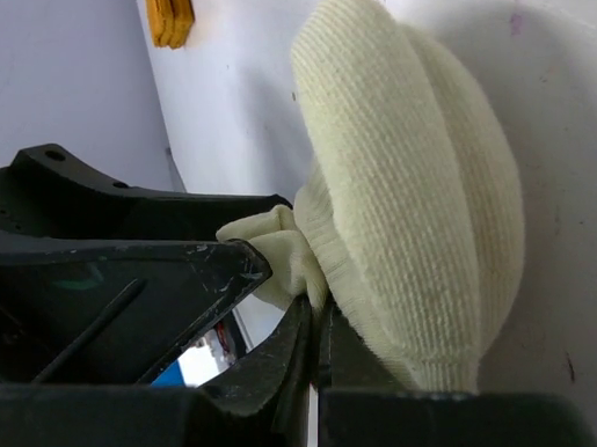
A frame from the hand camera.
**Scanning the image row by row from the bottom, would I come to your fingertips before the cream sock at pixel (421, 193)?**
yes

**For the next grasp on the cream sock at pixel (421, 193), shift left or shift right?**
right

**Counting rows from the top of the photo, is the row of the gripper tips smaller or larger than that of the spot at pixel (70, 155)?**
larger

